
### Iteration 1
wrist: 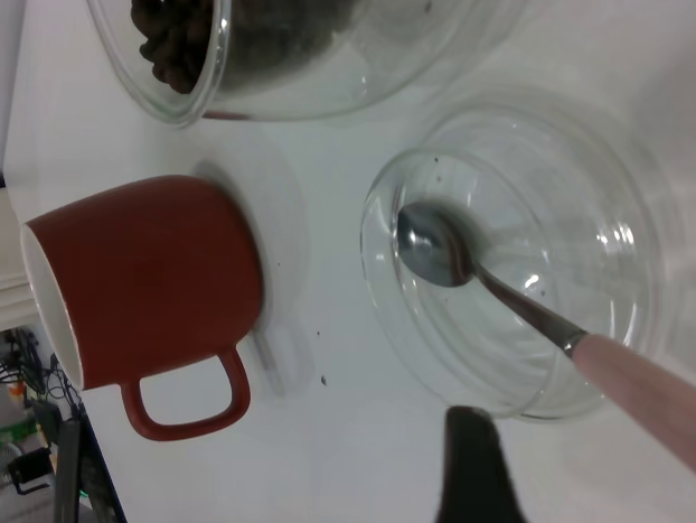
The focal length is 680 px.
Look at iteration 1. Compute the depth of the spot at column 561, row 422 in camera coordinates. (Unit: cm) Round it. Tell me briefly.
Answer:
Its depth is about 20 cm.
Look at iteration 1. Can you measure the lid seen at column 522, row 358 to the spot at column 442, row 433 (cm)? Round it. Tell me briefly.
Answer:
They're about 6 cm apart.

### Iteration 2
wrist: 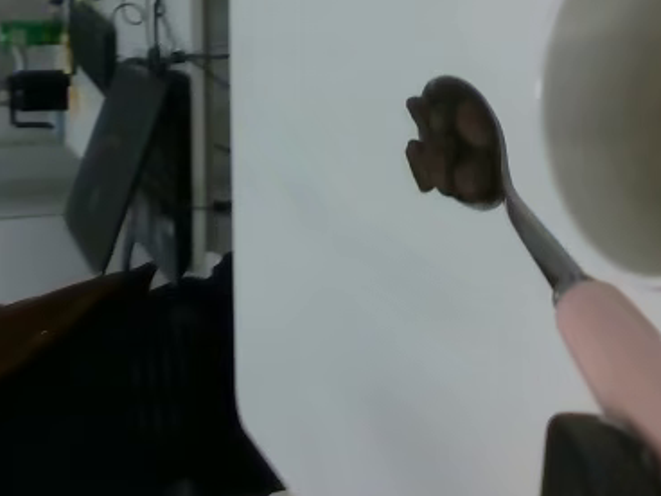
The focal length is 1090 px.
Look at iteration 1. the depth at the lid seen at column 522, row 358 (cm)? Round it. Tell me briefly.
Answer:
The depth is 20 cm.

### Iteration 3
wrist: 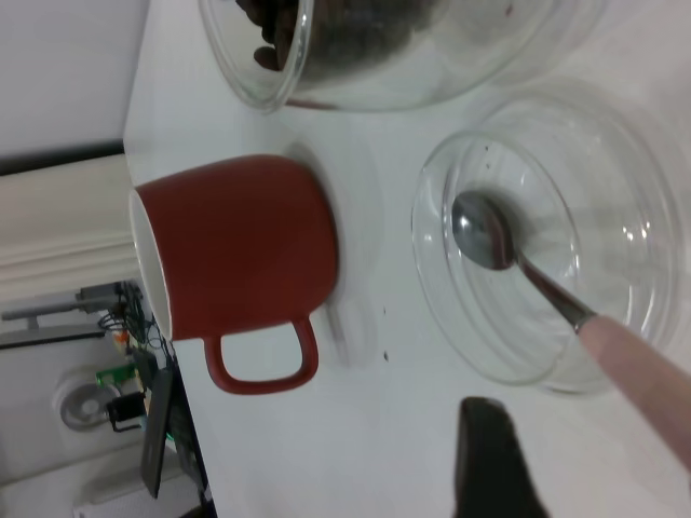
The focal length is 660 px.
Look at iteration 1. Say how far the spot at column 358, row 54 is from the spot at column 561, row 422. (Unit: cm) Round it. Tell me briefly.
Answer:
It's about 13 cm.
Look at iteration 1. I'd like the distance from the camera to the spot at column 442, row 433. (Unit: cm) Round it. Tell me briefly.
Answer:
Depth: 25 cm.
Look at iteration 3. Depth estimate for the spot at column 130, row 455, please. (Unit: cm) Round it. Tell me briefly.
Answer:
Somewhere near 322 cm.
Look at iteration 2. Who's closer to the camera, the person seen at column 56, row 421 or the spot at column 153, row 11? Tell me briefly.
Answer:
Looks like the spot at column 153, row 11.
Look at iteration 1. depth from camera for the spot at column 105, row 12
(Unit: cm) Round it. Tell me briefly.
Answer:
Looks like 18 cm.
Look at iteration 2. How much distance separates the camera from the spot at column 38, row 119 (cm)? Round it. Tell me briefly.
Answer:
About 247 cm.
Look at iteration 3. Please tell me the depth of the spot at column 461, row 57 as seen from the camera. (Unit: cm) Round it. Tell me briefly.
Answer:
Estimated at 22 cm.
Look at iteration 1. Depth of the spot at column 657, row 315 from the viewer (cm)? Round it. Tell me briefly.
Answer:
Depth: 16 cm.
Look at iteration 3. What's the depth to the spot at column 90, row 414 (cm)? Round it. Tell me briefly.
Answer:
Estimated at 303 cm.
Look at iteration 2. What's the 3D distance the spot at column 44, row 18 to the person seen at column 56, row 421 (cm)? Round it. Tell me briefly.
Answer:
Approximately 93 cm.
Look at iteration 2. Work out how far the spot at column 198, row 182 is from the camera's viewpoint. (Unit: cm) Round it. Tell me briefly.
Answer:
Roughly 134 cm from the viewpoint.
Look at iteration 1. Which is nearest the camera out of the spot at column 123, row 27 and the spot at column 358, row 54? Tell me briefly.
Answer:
the spot at column 123, row 27
